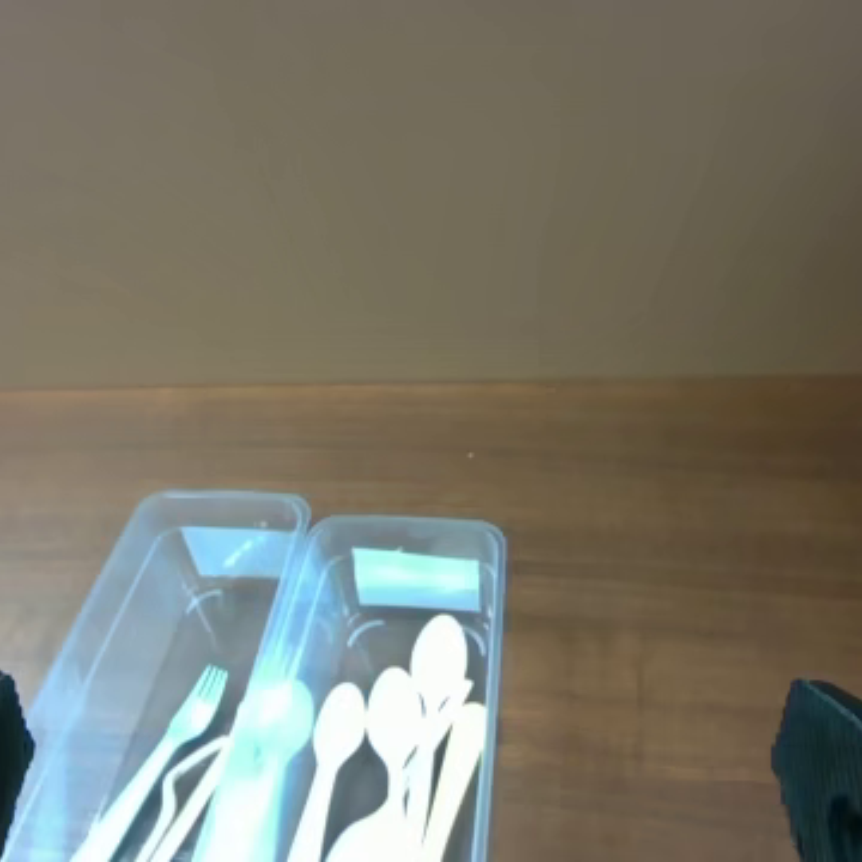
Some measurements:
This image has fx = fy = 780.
The left-right offset of the white spoon @ (341, 719) with respect to the end effector is 4.1 cm left.
The z-distance from the camera to the white spoon @ (341, 719) is 50.7 cm.
The gripper's vertical error to the white spoon @ (341, 719), expressed in its own frame, is 31.2 cm down.
